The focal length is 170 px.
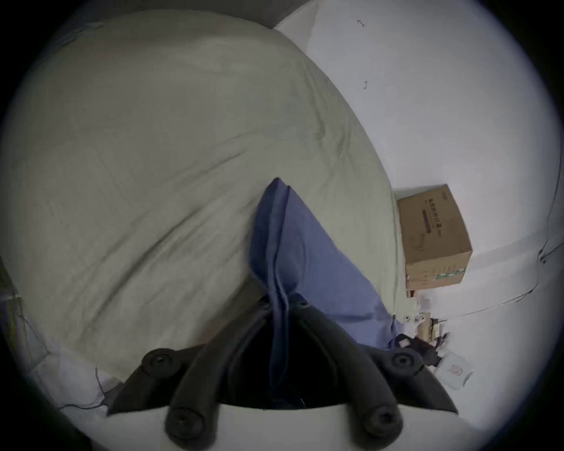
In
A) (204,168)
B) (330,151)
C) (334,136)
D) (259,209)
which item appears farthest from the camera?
(334,136)

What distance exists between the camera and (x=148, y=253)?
2.81 inches

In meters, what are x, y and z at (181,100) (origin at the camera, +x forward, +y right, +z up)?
(0.098, -0.086, 0.107)

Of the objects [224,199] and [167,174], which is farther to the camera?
[224,199]

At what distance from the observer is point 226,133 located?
127 millimetres

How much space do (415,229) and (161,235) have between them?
1.330 m

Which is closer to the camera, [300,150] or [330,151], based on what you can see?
[300,150]

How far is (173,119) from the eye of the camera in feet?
0.304

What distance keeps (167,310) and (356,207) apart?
327 mm

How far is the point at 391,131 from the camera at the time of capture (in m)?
0.800

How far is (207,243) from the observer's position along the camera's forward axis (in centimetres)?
9.9

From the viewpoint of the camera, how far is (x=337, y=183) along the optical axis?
10.36 inches

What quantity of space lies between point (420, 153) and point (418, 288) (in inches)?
42.09

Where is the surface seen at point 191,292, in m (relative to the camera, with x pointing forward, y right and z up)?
(0.084, -0.053, -0.039)

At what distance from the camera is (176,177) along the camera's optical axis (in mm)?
91

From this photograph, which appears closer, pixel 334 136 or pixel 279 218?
pixel 279 218

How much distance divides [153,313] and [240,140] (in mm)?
147

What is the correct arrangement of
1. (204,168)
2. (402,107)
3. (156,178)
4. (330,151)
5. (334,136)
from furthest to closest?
(402,107), (334,136), (330,151), (204,168), (156,178)

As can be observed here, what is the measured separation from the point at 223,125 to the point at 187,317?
15.1 cm

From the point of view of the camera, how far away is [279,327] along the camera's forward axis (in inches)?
3.24

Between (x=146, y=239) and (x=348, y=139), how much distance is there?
0.508 meters

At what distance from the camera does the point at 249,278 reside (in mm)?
115

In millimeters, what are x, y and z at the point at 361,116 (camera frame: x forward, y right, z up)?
(809, 485, 676)
